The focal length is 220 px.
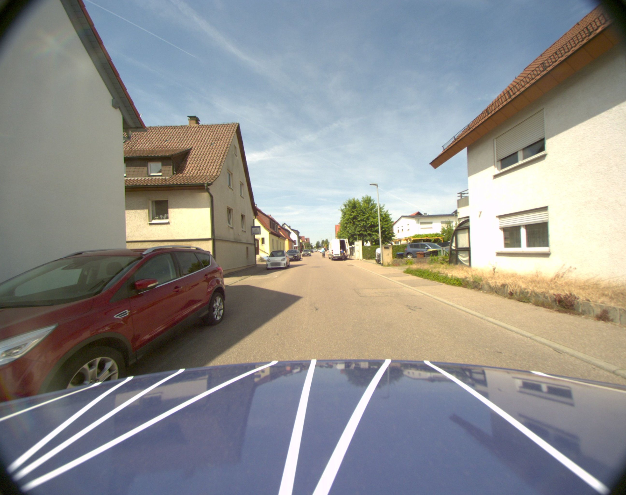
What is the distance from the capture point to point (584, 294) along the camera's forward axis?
4792 mm

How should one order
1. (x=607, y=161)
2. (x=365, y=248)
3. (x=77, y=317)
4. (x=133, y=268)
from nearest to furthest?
(x=77, y=317), (x=133, y=268), (x=607, y=161), (x=365, y=248)

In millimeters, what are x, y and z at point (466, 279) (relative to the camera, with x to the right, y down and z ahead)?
(5304, 1041, 7667)

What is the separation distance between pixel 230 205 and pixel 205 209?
3.25 metres

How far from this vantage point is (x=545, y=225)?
607 cm

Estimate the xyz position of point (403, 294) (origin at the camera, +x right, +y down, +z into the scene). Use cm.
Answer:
(313, 156, 768)

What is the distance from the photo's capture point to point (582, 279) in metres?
5.23

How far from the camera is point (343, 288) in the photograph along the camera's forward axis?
29.3ft

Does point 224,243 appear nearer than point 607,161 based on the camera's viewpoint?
No

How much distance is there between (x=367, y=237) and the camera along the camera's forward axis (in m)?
27.8

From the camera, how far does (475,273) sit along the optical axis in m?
7.96

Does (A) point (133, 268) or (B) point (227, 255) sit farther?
(B) point (227, 255)

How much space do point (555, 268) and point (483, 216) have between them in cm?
292

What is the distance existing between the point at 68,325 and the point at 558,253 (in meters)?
9.41

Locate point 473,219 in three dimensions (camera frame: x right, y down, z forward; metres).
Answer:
(6.33, -1.21, 8.76)

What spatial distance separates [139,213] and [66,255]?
26.6 ft

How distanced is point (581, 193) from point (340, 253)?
22.0 m

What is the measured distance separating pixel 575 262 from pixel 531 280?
3.39 ft

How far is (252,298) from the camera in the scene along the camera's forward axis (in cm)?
781

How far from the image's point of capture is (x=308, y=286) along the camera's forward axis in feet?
32.2

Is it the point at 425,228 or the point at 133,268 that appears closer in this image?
the point at 133,268

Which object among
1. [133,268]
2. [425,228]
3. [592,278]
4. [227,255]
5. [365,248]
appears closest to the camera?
[133,268]

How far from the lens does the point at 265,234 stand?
1110 inches
